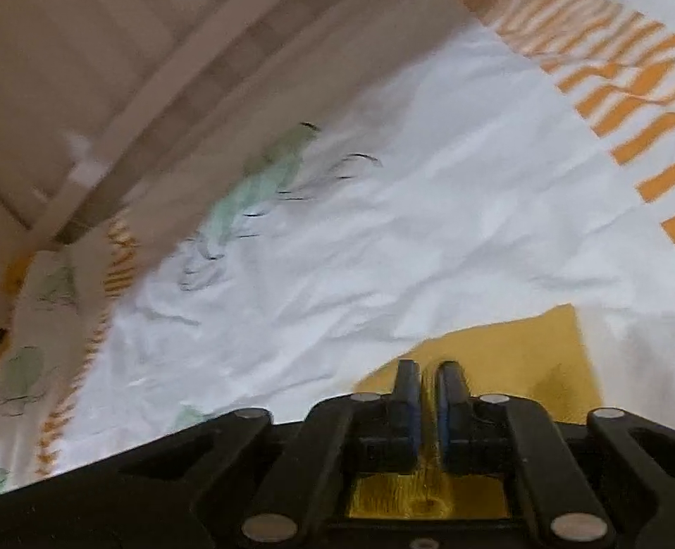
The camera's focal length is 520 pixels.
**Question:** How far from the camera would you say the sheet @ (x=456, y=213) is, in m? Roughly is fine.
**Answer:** around 0.29 metres

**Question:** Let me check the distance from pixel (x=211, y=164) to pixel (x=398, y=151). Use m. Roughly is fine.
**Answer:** around 0.54 metres

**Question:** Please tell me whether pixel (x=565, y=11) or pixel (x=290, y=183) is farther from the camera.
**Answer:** pixel (x=290, y=183)

